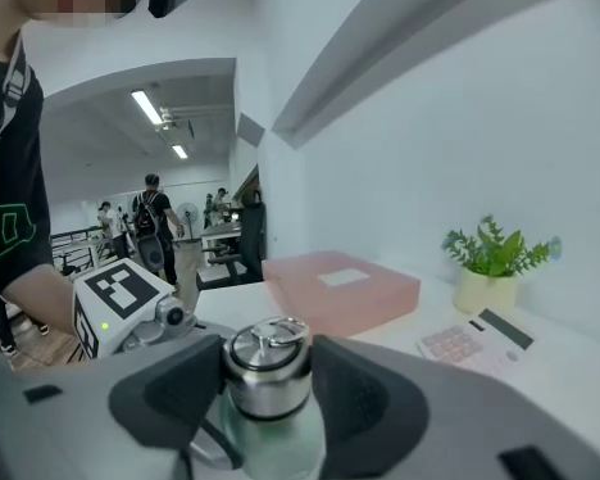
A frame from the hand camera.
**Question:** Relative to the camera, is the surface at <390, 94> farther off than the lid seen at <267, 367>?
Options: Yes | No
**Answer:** Yes

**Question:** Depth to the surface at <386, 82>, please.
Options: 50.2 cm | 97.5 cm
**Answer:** 50.2 cm

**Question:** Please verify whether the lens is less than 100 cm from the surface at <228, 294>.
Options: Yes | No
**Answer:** Yes

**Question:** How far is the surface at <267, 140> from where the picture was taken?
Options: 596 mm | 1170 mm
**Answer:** 1170 mm

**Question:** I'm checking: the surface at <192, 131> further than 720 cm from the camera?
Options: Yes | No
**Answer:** No

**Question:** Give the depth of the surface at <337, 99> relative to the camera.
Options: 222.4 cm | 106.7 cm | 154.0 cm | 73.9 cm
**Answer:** 73.9 cm

